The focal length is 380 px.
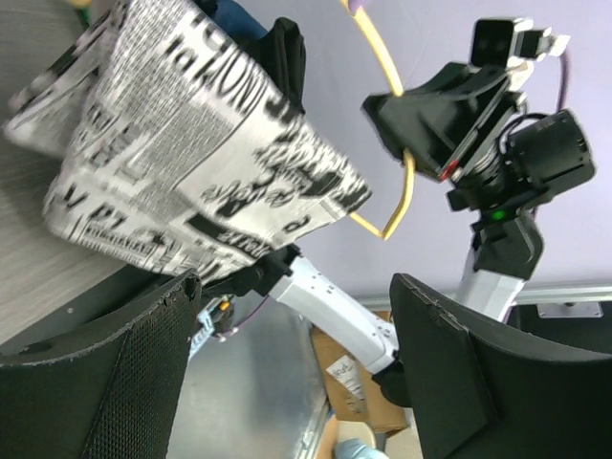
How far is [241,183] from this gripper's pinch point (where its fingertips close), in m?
0.16

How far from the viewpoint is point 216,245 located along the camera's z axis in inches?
13.50

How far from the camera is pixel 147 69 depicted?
239 millimetres

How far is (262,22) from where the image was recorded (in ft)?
2.27

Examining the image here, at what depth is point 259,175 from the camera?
29.0 cm

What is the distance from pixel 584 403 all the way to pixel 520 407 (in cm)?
1.2

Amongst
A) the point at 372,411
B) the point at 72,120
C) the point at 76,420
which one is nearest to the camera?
the point at 76,420

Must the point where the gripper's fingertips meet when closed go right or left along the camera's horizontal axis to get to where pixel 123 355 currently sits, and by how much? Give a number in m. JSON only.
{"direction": "left", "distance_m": 0.037}

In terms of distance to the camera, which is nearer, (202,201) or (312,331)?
(202,201)

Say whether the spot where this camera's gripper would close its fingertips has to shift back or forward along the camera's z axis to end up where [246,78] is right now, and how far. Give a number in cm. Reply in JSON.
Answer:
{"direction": "forward", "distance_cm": 10.1}

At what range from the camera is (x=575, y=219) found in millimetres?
655

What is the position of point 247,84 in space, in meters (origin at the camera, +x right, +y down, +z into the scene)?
(-0.040, -0.099, 0.252)

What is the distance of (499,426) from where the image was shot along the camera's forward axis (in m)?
0.07

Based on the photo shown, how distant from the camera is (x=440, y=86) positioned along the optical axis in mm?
314

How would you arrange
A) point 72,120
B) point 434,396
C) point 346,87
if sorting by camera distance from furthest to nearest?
point 346,87, point 72,120, point 434,396

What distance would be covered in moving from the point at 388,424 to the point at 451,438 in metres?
0.91

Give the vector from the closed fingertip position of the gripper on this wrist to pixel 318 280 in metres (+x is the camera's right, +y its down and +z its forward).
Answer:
(0.020, 0.050, 0.375)

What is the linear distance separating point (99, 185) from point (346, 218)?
0.58 m

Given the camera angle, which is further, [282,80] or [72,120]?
[282,80]

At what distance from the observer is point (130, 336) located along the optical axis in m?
0.09

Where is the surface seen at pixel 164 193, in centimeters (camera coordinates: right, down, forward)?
(-11.2, -3.0, 29.5)

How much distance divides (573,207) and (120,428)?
2.512ft

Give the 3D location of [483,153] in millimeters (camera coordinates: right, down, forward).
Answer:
(152, -67, 321)

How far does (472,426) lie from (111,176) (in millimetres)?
283

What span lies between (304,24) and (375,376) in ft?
1.99

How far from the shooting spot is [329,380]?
928 mm

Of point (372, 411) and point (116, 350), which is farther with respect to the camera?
point (372, 411)
